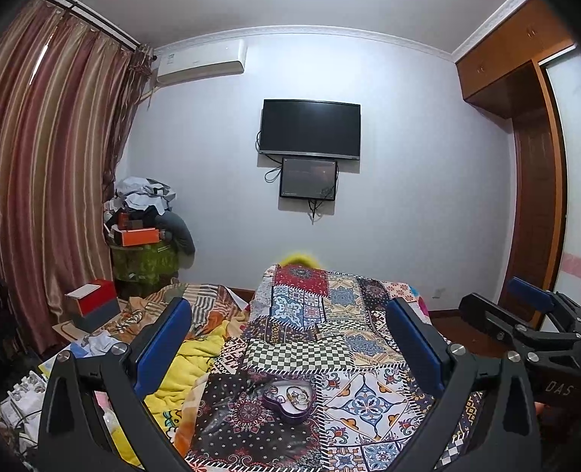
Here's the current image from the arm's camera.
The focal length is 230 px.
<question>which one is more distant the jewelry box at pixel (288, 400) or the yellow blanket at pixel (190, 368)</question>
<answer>yellow blanket</answer>
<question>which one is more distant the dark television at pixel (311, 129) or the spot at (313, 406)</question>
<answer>dark television at pixel (311, 129)</answer>
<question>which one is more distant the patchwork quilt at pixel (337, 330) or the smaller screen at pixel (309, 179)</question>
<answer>smaller screen</answer>
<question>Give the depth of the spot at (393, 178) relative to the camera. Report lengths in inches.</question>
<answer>63.8</answer>
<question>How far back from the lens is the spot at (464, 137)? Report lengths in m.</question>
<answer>1.499</answer>
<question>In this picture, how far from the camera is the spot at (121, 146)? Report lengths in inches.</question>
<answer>63.7</answer>
